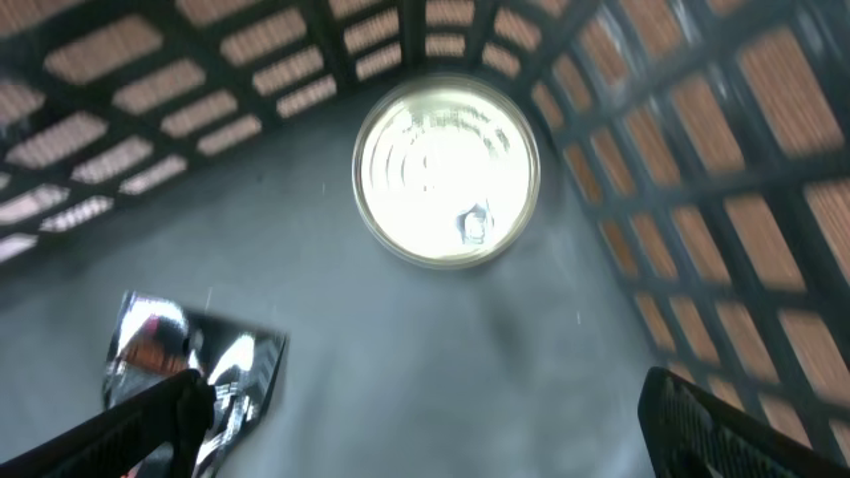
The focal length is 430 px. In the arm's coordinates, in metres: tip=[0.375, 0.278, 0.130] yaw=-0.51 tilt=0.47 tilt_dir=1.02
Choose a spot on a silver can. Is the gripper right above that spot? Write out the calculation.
Silver can: pixel (446, 159)
Where the gripper would land: (419, 314)
Offset right in the image ~ 0.012 m
Offset up in the image ~ 0.072 m
Image right, in the arm's axes = (cos(yaw), sin(yaw)) = (cos(-0.51), sin(-0.51)) = (0.873, -0.488)
Image up, in the arm's axes = (-sin(yaw), cos(yaw)) = (0.488, 0.873)
Move = offset right * image right + offset up * image up = 0.012 * (0.873, -0.488) + 0.072 * (0.488, 0.873) = (0.046, 0.057) m
Target = tip + move = (0.375, 0.278) + (0.046, 0.057) = (0.421, 0.335) m
Length of the move = sqrt(0.046**2 + 0.057**2) = 0.073 m
Lined up (within 0.02 m)? 0.073 >= 0.02, so no
